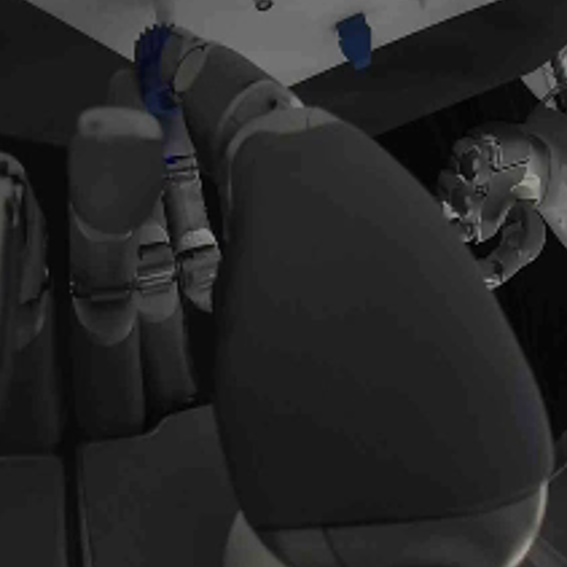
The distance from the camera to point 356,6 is 18.1 centimetres.
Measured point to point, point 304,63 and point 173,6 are 12.6 centimetres apart.
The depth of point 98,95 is 17.7 centimetres.
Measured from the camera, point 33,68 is 13.0 centimetres away.
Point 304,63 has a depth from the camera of 23.4 centimetres.
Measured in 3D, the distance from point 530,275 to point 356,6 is 124.1 centimetres.
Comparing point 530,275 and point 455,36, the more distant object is point 530,275.
